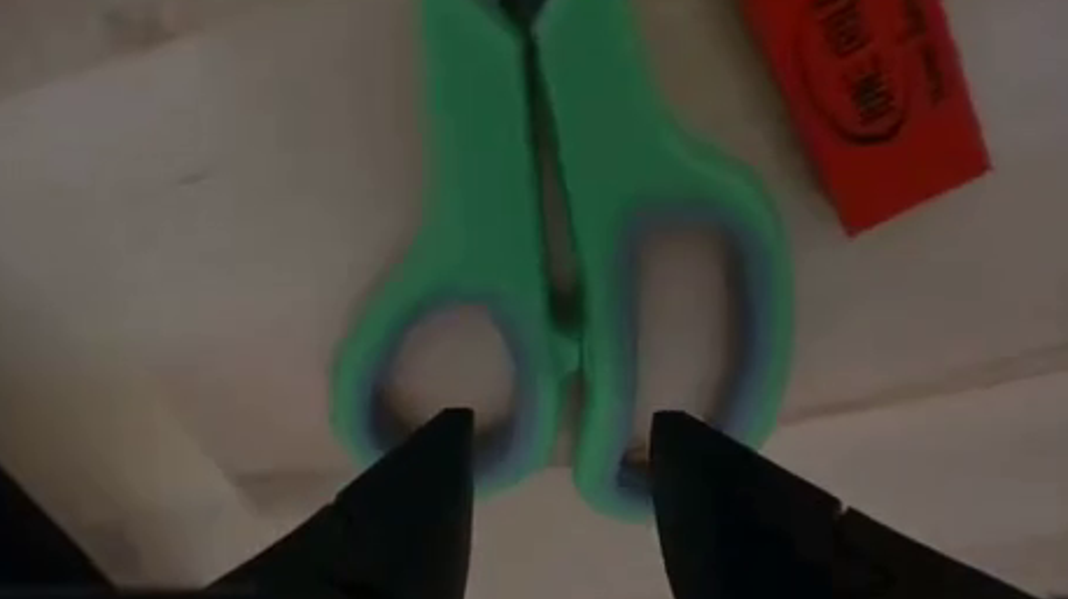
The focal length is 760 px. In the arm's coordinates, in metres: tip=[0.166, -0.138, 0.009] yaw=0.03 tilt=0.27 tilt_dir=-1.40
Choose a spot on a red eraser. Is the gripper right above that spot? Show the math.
Red eraser: pixel (847, 43)
Where the gripper would land: (556, 347)
Gap right in the image ≈ 0.036 m
Gap up in the image ≈ 0.052 m
Image right, in the arm's axes = (cos(yaw), sin(yaw)) = (cos(0.03), sin(0.03)) = (1.000, 0.030)
Image up, in the arm's axes = (-sin(yaw), cos(yaw)) = (-0.030, 1.000)
Move = gap right × image right + gap up × image up = 0.036 × (1.000, 0.030) + 0.052 × (-0.030, 1.000) = (0.034, 0.053) m
Goal = tip + move = (0.166, -0.138) + (0.034, 0.053) = (0.200, -0.085) m
Distance to move = √(0.034² + 0.053²) = 0.063 m
Lined up (within 0.02 m)? 0.063 ≥ 0.02, so no
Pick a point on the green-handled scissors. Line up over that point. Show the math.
Green-handled scissors: pixel (544, 241)
Where the gripper would land: (556, 347)
Gap right in the image ≈ -0.003 m
Gap up in the image ≈ 0.020 m
Image right, in the arm's axes = (cos(yaw), sin(yaw)) = (cos(0.03), sin(0.03)) = (1.000, 0.030)
Image up, in the arm's axes = (-sin(yaw), cos(yaw)) = (-0.030, 1.000)
Move = gap right × image right + gap up × image up = -0.003 × (1.000, 0.030) + 0.020 × (-0.030, 1.000) = (-0.004, 0.020) m
Goal = tip + move = (0.166, -0.138) + (-0.004, 0.020) = (0.162, -0.118) m
Distance to move = √((-0.004)² + 0.020²) = 0.02040 m
Lined up before the move (within 0.02 m)? 0.02040 ≥ 0.02, so no
